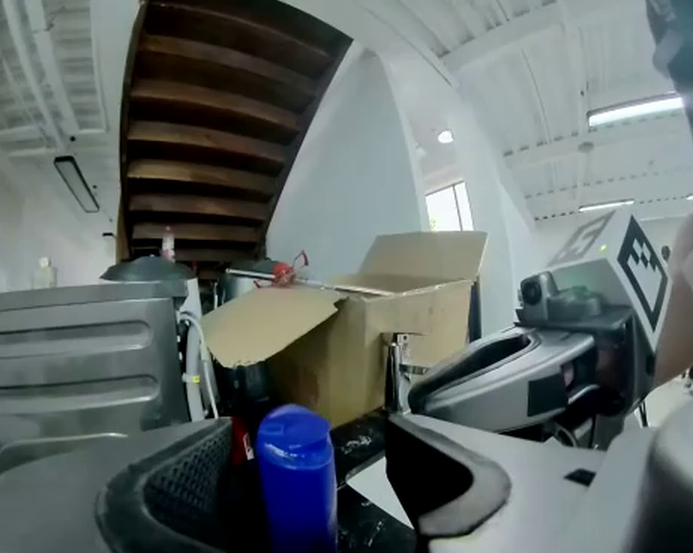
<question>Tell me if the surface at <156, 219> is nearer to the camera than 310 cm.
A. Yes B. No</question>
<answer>A.</answer>
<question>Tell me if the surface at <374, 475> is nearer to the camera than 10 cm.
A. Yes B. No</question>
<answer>B.</answer>
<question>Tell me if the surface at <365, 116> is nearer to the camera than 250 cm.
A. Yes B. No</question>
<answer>A.</answer>
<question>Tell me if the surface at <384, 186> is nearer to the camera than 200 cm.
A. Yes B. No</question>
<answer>A.</answer>
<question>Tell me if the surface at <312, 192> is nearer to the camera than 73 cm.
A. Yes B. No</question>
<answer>B.</answer>
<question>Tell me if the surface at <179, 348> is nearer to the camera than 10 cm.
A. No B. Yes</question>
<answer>A.</answer>
